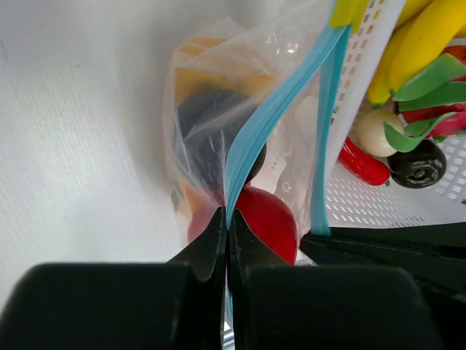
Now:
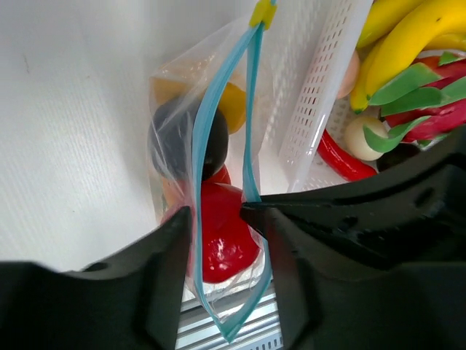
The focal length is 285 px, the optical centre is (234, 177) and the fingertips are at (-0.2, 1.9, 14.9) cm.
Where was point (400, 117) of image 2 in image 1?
[421, 112]
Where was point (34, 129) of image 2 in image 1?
[16, 126]
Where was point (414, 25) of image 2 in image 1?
[447, 9]
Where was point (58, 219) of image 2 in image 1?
[48, 224]
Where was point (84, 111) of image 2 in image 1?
[74, 104]
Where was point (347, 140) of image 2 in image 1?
[360, 135]
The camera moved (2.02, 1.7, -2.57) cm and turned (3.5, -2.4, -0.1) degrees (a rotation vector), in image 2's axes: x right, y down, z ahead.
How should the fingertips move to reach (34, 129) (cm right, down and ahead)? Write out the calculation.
Match in image 1: (16, 126)
Lens distortion: small
Corrected for the turn = (16, 126) rotated by (-3.5, 2.4, 0.1) degrees = (36, 145)
Disparity in y = 145 - 129 = 16 px
Pixels from centre = 145 - 177 = -32 px
Depth = (focal length · move down - pixels from centre · move ahead) / disparity = (285 · 1.7 - (-32) · (-2.57)) / 16 = (484.5 - 82.24) / 16 = 402.26 / 16 = 25.1 cm
Right of the camera ≈ -17.8 cm
Down from the camera ≈ -4.3 cm
From the fingertips = (right, down, depth) - fingertips = (-17.8, -4.3, 25.1) - (-0.2, 1.9, 14.9) = (-17.6, -6.2, 10.2) cm
Is that point where the fingertips would close? no
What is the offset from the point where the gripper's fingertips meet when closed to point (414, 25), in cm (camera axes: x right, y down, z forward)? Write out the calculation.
Match in image 1: (447, 9)
Lens distortion: small
Corrected for the turn = (447, 9) rotated by (-3.5, 2.4, 0.1) degrees = (459, 27)
Disparity in x = 459 - 414 = 45 px
Pixels from centre = 459 - 234 = 225 px
Depth = (focal length · move right - pixels from centre · move ahead) / disparity = (285 · 2.02 - 225 · (-2.57)) / 45 = (575.7 - (-578.25)) / 45 = 1153.95 / 45 = 25.6 cm
Right of the camera ≈ 16.5 cm
Down from the camera ≈ -13.9 cm
From the fingertips = (right, down, depth) - fingertips = (16.5, -13.9, 25.6) - (-0.2, 1.9, 14.9) = (16.7, -15.8, 10.7) cm
Is that point where the fingertips would close? no
